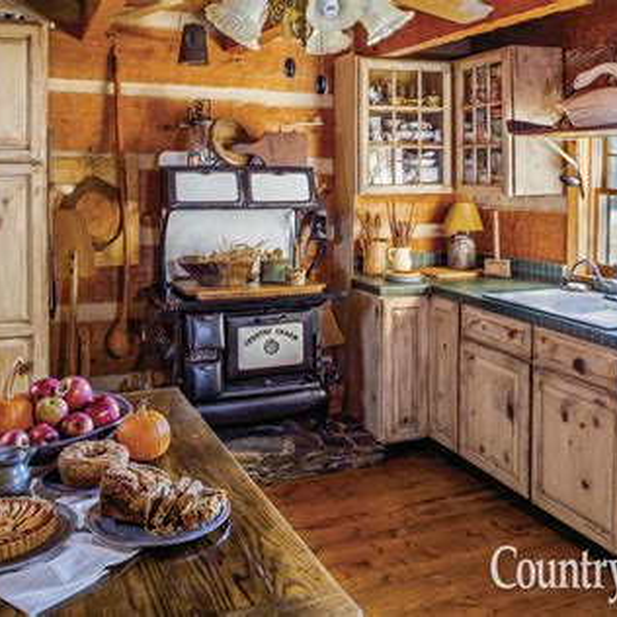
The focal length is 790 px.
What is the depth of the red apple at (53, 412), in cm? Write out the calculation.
Opposite edges: (33, 410), (69, 410)
Real size ≈ 8.2 cm
Size in pixels = 69 − 33 = 36 px
Distance from the camera = focal length × real size ÷ size in pixels = 790 × 8.2 ÷ 36 = 179.9 cm
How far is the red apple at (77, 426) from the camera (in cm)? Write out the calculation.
Opposite edges: (59, 425), (94, 425)
Real size ≈ 8.1 cm
Size in pixels = 94 − 59 = 35 px
Distance from the camera = focal length × real size ÷ size in pixels = 790 × 8.1 ÷ 35 = 182.8 cm
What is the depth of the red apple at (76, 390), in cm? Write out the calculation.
Opposite edges: (76, 375), (76, 411)
Real size ≈ 8.8 cm
Size in pixels = 411 − 375 = 36 px
Distance from the camera = focal length × real size ÷ size in pixels = 790 × 8.8 ÷ 36 = 193.1 cm
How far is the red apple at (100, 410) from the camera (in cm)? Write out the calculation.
Opposite edges: (91, 419), (118, 401)
Real size ≈ 7.9 cm
Size in pixels = √((118 − 91)² + (419 − 401)²) = 32 px
Distance from the camera = focal length × real size ÷ size in pixels = 790 × 7.9 ÷ 32 = 195.0 cm
